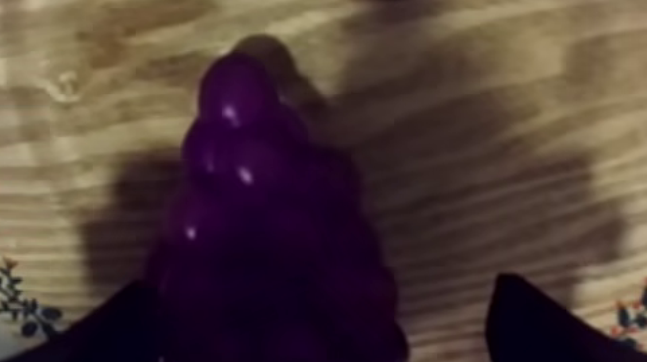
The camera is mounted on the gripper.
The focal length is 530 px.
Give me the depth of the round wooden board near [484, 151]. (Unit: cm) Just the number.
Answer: 13.5
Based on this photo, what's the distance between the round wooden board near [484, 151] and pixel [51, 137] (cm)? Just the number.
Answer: 11.9
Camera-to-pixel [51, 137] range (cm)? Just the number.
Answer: 13.2
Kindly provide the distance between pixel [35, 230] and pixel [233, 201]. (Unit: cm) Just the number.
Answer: 7.8
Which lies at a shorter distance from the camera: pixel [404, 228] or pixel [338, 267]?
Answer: pixel [338, 267]
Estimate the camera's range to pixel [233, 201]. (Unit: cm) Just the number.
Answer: 10.1
